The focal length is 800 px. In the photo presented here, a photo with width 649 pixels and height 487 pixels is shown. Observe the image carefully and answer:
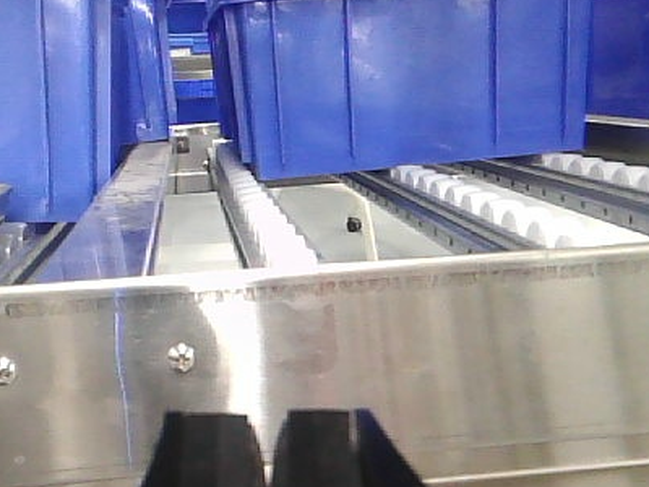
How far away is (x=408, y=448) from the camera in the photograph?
278 millimetres

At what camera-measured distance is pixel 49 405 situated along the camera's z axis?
25.7 cm

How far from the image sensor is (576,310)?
282 millimetres

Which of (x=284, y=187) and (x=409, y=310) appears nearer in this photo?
(x=409, y=310)

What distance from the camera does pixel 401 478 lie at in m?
0.10

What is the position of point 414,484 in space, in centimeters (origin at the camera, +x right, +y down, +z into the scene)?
(1.0, 2.8, 9.5)

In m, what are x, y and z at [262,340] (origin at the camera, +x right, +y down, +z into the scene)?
(-0.021, 0.032, 0.266)

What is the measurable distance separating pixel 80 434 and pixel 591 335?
17.5 cm

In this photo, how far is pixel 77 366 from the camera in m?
0.26

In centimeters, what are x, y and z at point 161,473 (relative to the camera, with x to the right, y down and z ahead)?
(-2.0, 2.8, 9.7)

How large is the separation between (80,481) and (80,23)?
335mm

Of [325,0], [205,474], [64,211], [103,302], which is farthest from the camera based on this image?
[325,0]

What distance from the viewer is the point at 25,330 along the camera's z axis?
0.826 ft

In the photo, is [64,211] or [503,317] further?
[64,211]

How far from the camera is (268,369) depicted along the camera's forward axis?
26.8 cm

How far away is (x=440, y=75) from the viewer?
75.8 centimetres

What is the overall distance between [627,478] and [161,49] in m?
0.82

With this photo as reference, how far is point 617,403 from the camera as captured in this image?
0.952 feet

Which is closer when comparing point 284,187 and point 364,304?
point 364,304

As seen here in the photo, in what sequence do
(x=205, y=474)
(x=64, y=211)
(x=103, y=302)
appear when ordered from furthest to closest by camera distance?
(x=64, y=211) → (x=103, y=302) → (x=205, y=474)

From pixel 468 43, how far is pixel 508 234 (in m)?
0.26

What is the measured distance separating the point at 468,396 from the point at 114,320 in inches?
4.80

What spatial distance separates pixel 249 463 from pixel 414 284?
0.18 meters
